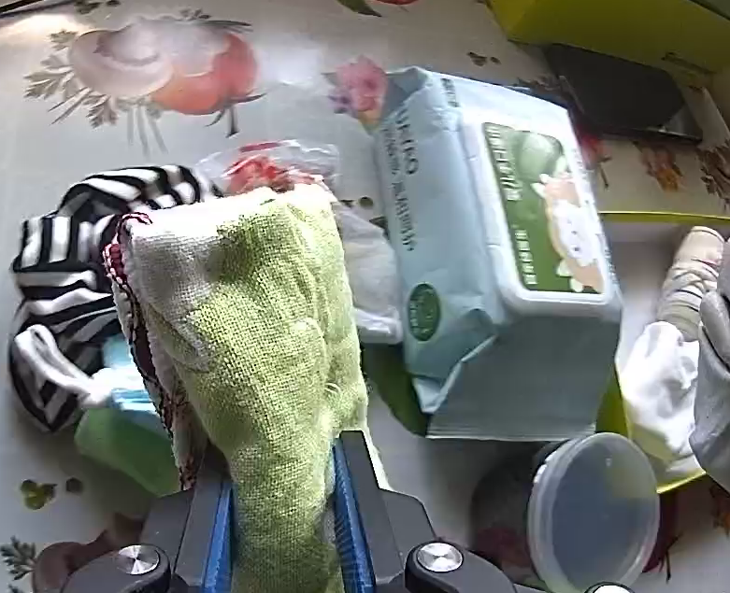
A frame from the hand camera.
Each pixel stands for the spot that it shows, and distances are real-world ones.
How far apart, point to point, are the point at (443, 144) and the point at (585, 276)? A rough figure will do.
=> roughly 0.08 m
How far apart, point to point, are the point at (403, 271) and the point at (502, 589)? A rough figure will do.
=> roughly 0.19 m
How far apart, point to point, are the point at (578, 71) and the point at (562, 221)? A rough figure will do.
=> roughly 0.22 m
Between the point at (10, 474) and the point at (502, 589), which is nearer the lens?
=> the point at (502, 589)
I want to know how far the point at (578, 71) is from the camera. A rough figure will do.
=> roughly 0.39 m
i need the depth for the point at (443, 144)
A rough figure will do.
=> roughly 0.24 m
